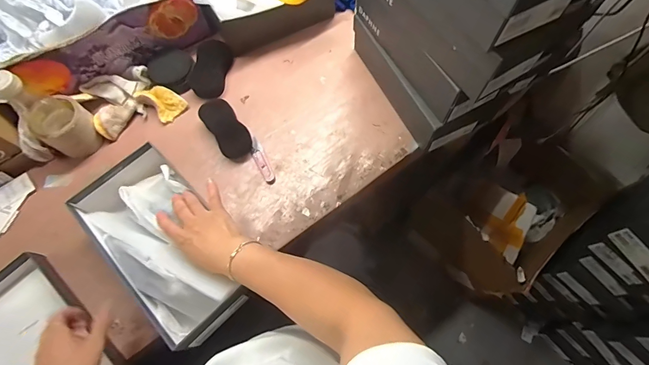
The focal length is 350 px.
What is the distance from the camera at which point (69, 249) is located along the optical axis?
63.7 cm

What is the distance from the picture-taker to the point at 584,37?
72.2 centimetres

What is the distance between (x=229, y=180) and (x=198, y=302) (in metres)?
0.235

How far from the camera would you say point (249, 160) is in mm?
678

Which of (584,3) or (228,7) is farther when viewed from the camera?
(228,7)

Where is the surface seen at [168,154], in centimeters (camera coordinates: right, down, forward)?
(-29.7, -5.4, 68.5)

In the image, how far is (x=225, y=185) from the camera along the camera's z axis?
0.657 m

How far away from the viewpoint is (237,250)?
0.465m

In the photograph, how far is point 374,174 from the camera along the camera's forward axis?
0.657 metres

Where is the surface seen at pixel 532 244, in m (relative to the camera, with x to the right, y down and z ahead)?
(0.668, 0.200, 1.104)

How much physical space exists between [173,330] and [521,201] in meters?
0.898

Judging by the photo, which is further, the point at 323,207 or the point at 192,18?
the point at 192,18

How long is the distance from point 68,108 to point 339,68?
517 mm

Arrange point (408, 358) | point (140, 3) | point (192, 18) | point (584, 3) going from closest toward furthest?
point (408, 358) → point (584, 3) → point (140, 3) → point (192, 18)

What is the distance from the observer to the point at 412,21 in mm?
544

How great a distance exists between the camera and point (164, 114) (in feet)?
2.328

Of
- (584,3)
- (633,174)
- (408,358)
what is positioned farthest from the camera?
(633,174)

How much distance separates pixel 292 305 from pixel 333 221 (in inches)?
10.09

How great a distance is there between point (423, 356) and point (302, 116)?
1.723 ft

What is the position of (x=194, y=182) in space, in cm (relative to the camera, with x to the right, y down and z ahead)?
(-24.1, 0.0, 66.7)

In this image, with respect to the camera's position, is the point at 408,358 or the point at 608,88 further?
the point at 608,88

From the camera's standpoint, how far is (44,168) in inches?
26.77

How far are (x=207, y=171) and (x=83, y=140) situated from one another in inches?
8.89
